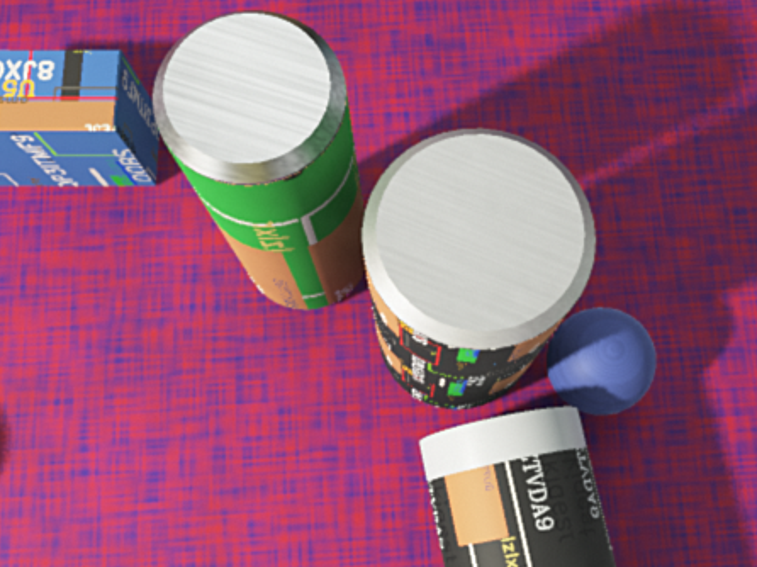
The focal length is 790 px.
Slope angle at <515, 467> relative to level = 3 degrees
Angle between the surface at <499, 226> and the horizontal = 0 degrees
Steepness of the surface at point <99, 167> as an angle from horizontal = 90 degrees
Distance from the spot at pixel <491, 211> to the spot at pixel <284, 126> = 2.4 inches
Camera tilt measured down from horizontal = 72 degrees
